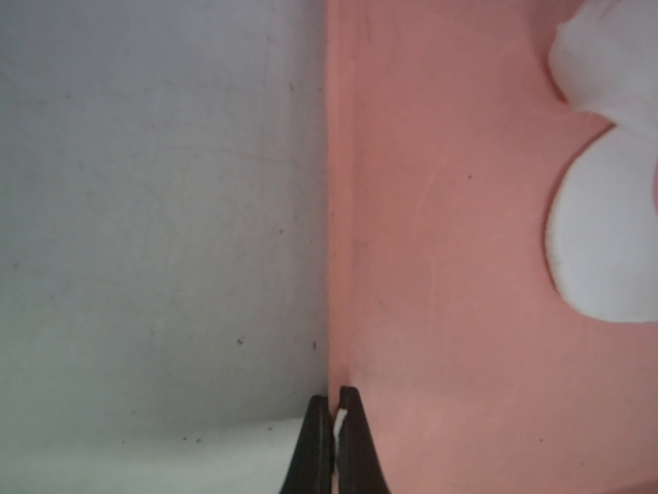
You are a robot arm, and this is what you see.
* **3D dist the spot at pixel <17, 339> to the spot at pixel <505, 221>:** 15 centimetres
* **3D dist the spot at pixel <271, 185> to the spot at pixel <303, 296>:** 3 centimetres
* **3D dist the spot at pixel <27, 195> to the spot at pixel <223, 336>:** 6 centimetres
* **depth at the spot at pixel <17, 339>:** 7 centimetres
